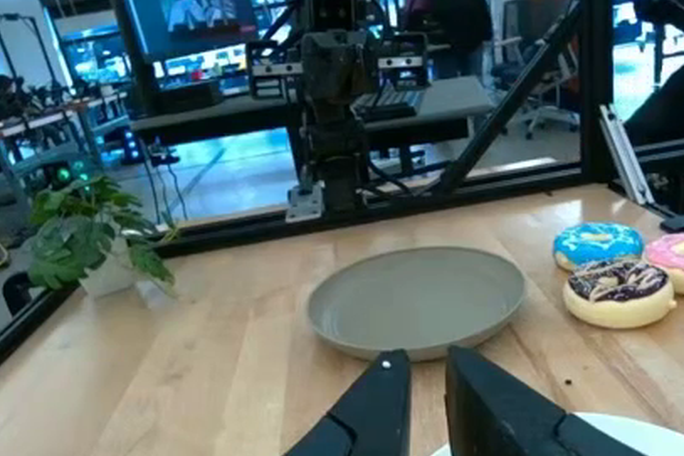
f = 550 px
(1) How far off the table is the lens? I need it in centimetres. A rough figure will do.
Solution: 25
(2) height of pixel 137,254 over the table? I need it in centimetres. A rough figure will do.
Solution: 6
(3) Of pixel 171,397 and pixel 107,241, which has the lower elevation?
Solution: pixel 171,397
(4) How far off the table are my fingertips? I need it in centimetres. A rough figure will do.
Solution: 18
